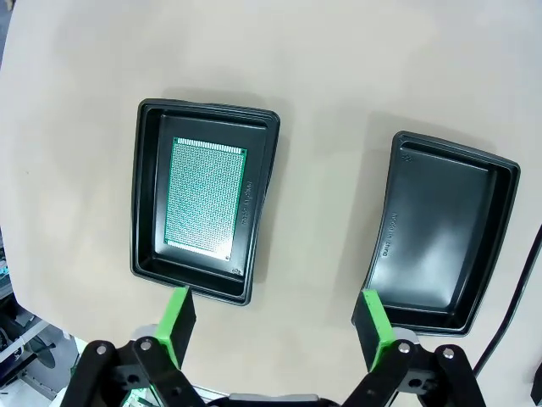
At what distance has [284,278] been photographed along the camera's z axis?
1.037 ft

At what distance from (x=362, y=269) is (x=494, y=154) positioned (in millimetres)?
185

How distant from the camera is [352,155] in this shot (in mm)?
274

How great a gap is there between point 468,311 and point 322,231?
18.7 centimetres

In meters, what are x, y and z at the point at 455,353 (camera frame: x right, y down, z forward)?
(0.065, 0.050, 0.084)

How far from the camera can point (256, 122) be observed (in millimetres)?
275

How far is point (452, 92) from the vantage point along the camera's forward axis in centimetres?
24.0

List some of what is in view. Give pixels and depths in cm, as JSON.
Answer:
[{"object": "thin green rectangular circuit board", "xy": [205, 196], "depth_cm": 30.8}, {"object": "matching tray", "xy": [440, 230], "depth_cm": 27.4}]

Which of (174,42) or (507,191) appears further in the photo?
(174,42)

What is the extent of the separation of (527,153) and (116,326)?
0.571 metres

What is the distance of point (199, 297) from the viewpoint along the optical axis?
1.119 feet

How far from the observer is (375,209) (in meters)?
0.282

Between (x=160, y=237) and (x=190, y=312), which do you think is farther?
(x=160, y=237)

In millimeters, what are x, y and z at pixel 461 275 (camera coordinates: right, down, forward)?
(209, 70, 280)

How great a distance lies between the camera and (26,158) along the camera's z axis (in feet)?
1.133

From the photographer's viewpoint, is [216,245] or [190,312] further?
[216,245]

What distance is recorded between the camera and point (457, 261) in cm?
27.8

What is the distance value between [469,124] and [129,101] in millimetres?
359
